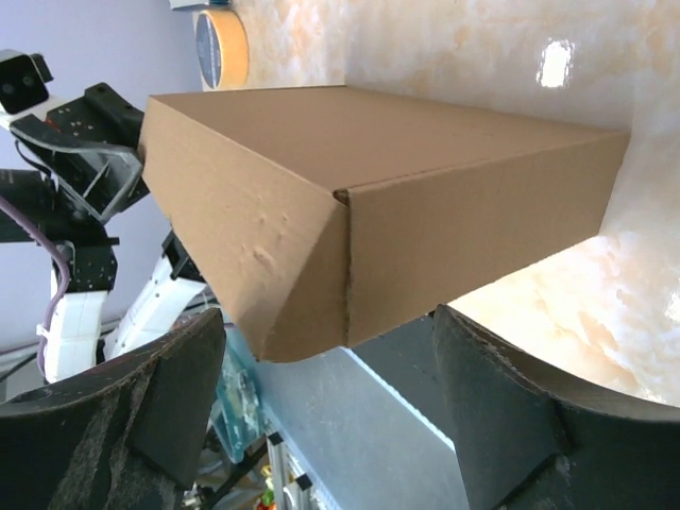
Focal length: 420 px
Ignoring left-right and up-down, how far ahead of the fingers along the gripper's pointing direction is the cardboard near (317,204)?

Around 1.4 cm to go.

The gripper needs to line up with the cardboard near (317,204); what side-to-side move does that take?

Best guess: 0.3 cm left.

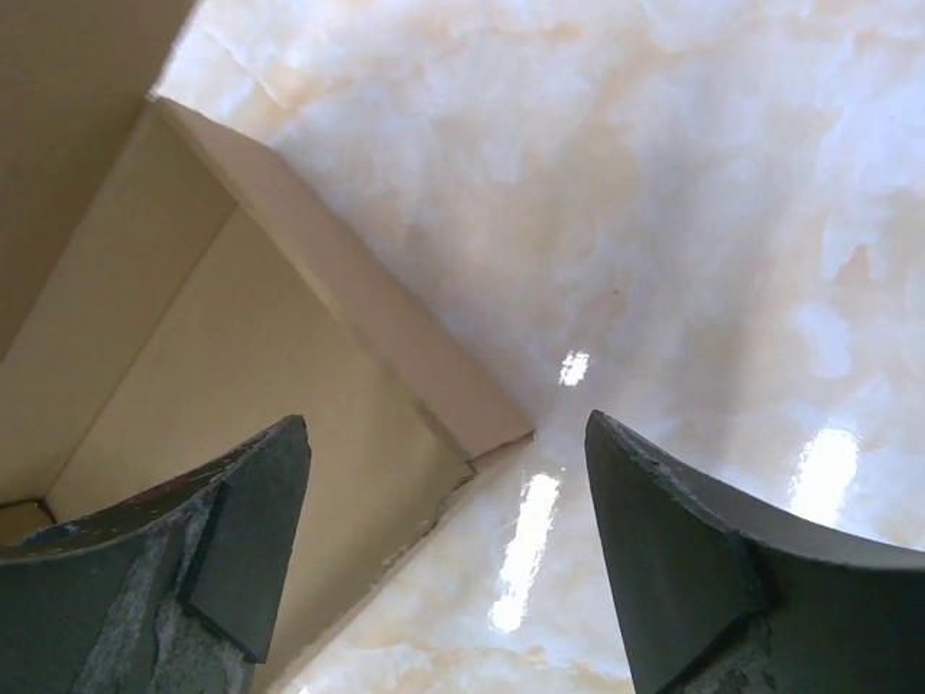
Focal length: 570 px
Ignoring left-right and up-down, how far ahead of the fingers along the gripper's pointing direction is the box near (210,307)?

Around 11.5 cm to go.

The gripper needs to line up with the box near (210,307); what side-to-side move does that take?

Best guess: 12.0 cm left.

